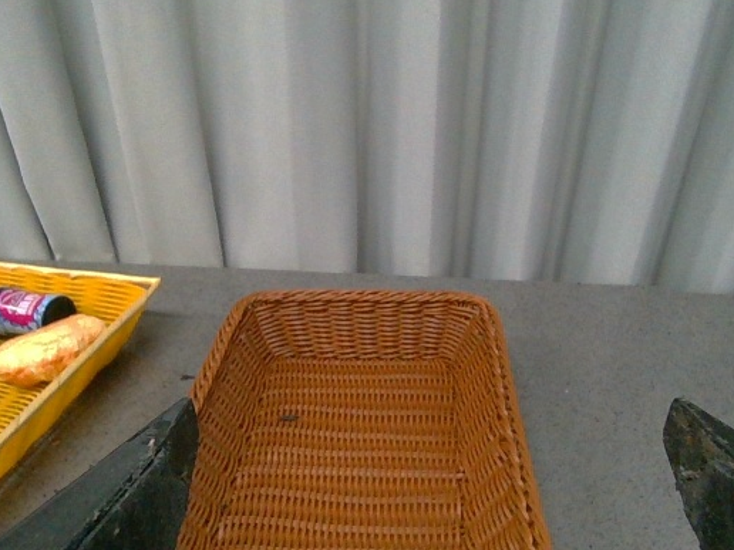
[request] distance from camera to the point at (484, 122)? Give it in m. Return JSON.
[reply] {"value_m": 0.654}
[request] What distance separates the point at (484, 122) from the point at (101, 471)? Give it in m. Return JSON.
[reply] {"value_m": 0.634}
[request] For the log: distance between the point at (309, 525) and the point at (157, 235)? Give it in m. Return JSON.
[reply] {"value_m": 0.458}
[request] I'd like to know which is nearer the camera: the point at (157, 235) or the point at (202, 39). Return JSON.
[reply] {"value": "point at (202, 39)"}
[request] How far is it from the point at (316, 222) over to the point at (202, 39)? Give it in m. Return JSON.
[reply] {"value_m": 0.234}
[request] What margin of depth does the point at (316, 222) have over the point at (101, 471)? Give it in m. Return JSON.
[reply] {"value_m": 0.605}
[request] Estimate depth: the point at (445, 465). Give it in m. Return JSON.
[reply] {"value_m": 0.423}
